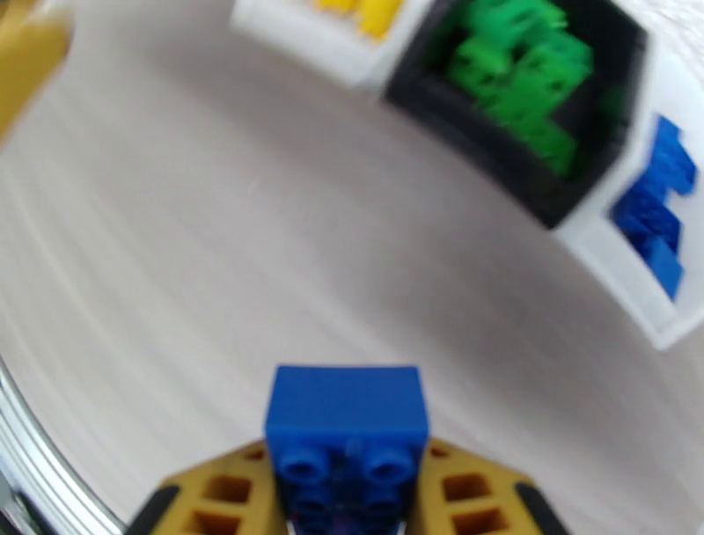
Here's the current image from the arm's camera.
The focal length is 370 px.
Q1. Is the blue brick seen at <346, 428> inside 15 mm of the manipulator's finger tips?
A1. No

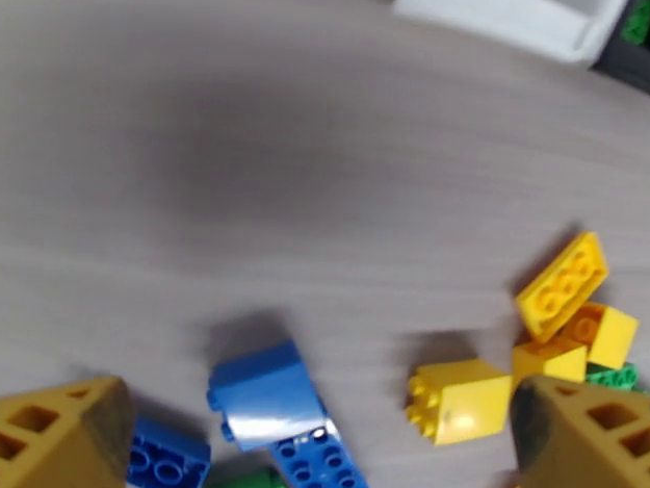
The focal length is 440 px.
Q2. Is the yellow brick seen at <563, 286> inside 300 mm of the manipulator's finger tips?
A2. Yes

